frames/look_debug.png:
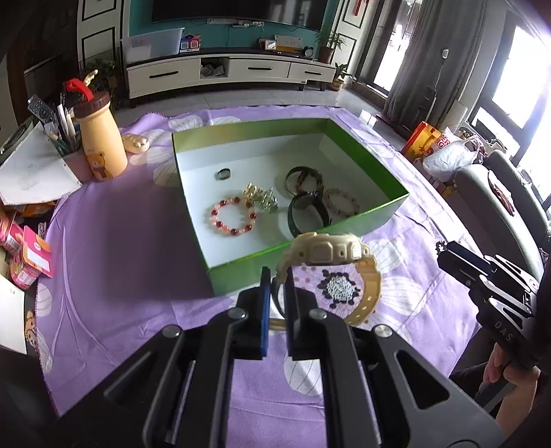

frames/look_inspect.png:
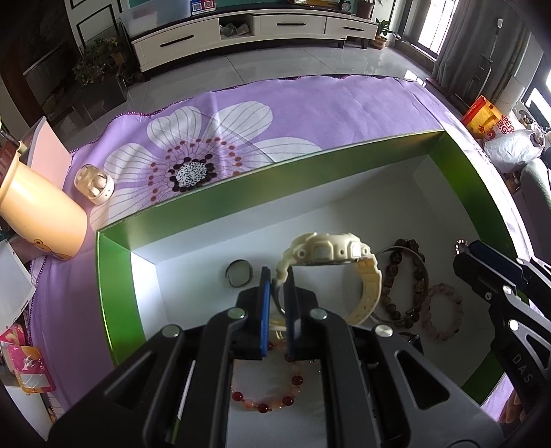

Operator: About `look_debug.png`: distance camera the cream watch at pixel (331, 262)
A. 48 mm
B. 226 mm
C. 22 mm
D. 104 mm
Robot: D. 104 mm
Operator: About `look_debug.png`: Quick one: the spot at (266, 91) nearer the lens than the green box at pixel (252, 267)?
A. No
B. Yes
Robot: A. No
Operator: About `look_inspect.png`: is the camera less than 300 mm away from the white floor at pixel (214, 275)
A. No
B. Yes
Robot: B. Yes
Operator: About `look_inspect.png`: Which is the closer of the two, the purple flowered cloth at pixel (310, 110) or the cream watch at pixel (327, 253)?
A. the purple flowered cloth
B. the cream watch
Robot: B. the cream watch
